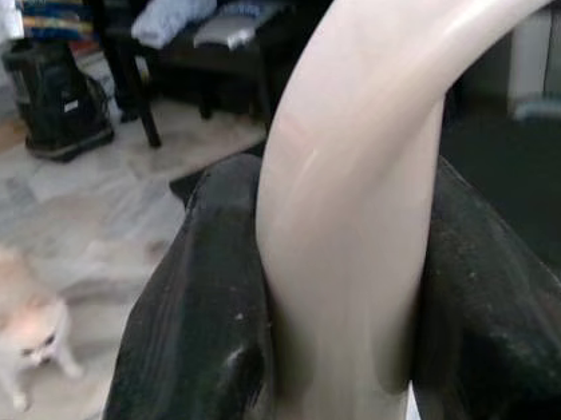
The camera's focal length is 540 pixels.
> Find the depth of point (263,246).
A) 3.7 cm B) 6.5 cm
B
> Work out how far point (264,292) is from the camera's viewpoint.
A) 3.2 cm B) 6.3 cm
B
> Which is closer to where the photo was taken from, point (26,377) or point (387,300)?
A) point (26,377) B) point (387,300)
B
